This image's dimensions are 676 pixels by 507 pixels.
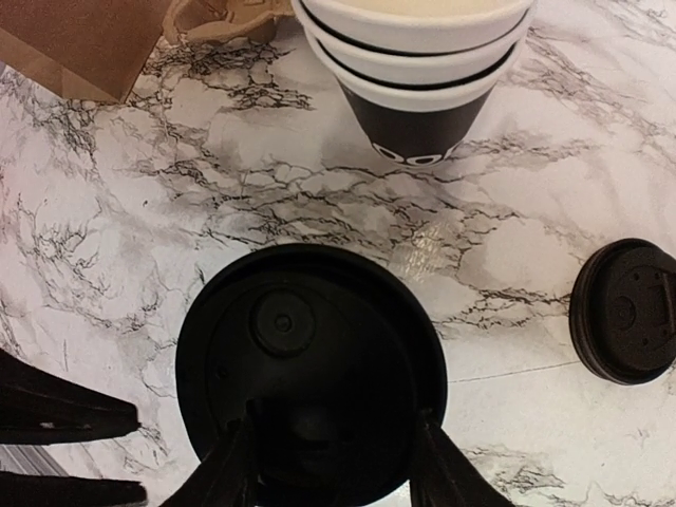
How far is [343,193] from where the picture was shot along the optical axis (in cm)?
22.4

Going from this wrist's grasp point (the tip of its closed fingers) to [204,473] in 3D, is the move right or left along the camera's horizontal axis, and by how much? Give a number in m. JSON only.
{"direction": "left", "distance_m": 0.028}

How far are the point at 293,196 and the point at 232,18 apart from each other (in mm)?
177

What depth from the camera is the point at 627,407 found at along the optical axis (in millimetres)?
168

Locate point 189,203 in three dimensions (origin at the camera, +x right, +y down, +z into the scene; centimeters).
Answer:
(-9.9, -3.4, 24.6)

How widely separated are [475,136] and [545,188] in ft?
0.18

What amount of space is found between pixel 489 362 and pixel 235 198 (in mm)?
192

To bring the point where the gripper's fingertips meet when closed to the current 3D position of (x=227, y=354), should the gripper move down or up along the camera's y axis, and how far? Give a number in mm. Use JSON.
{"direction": "up", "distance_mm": 22}

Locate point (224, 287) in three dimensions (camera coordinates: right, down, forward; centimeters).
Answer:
(-3.3, 1.2, 11.3)

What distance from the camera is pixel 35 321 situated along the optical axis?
27.1cm

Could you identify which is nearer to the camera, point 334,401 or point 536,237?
point 334,401

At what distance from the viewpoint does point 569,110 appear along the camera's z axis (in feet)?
0.66

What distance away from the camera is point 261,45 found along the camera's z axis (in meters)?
0.25

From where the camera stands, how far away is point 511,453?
182 mm

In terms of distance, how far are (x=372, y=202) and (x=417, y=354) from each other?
14.0 cm

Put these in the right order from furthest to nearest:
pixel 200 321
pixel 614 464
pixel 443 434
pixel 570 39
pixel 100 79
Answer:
pixel 100 79 → pixel 570 39 → pixel 614 464 → pixel 200 321 → pixel 443 434

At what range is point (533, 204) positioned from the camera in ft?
0.65

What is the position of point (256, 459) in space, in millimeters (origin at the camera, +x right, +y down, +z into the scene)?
(-21, 60, 92)

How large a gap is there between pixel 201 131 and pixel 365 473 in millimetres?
247

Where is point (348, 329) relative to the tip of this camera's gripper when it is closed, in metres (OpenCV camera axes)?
(0.004, -0.031, 0.001)

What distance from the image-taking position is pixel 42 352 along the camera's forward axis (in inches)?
10.39

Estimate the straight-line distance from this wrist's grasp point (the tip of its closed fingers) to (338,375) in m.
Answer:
0.02

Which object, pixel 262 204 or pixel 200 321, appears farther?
pixel 262 204

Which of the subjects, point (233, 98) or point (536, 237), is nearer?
point (536, 237)

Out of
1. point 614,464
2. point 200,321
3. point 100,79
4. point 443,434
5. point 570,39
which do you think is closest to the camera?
point 443,434

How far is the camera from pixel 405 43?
0.09m

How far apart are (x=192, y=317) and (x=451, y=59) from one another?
11.0cm
